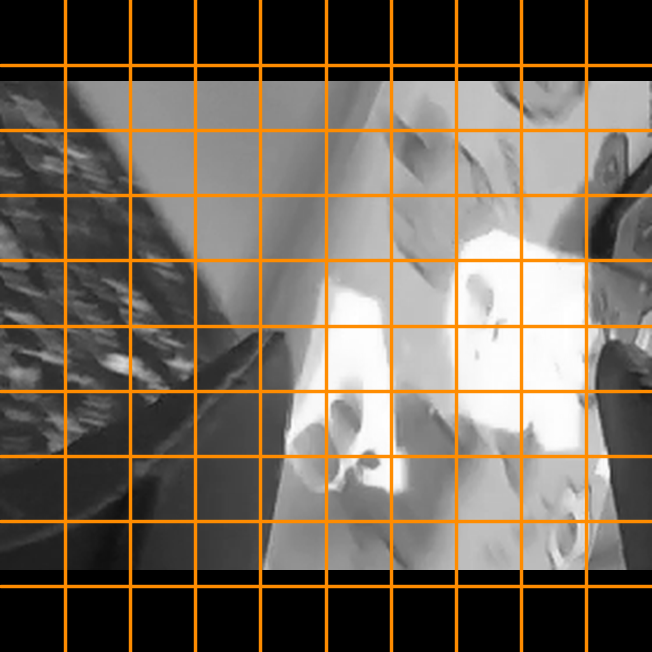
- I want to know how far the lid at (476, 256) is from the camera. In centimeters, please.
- I'd say 20.7 cm.
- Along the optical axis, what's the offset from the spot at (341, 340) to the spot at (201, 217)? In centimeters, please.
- by 66.2 cm
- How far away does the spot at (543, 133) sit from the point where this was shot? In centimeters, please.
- 21.7 cm, roughly.
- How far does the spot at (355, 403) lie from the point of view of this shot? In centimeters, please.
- About 18.5 cm.
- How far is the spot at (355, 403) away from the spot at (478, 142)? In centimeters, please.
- I get 6.3 cm.
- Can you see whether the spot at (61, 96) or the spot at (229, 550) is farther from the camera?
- That would be the spot at (61, 96).
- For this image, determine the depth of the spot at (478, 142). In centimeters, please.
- Estimated at 19.7 cm.
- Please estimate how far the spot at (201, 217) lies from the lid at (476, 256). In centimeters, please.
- Best guess: 65.4 cm.
